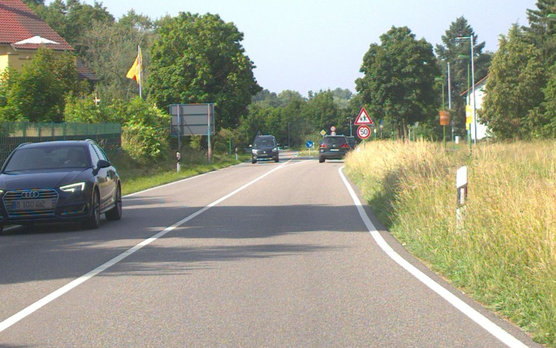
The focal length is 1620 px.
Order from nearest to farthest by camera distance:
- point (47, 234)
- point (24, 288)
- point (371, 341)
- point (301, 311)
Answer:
1. point (371, 341)
2. point (301, 311)
3. point (24, 288)
4. point (47, 234)

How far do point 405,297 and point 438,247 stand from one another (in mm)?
4563

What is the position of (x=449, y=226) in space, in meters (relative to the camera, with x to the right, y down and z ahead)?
(2.05, 0.62, 19.37)

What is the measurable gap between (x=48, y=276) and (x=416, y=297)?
4268mm

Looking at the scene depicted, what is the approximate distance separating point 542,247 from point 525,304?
1408mm

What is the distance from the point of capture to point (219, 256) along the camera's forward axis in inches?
753

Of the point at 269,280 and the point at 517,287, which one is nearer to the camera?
the point at 517,287

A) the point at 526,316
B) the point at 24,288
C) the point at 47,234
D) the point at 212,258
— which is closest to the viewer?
the point at 526,316

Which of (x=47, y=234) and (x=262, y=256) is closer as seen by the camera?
(x=262, y=256)

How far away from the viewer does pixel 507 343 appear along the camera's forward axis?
1143 cm

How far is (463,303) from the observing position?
14.0 meters

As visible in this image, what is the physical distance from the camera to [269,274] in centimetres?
1666

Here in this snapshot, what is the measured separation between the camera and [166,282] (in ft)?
51.9

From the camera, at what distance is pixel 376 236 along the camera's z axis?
22.6 meters

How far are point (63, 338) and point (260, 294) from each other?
3367 millimetres

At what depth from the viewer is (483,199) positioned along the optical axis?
61.6ft

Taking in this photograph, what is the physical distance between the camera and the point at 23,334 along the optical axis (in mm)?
11946

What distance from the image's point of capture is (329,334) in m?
11.9

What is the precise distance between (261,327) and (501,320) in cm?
197

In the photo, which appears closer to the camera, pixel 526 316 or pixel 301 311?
pixel 526 316

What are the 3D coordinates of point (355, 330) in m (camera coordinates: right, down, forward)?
(0.58, 1.16, 12.12)

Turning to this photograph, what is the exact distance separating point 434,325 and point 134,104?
6170 centimetres

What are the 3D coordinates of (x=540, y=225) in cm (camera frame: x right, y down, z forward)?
(230, 45, 1419)
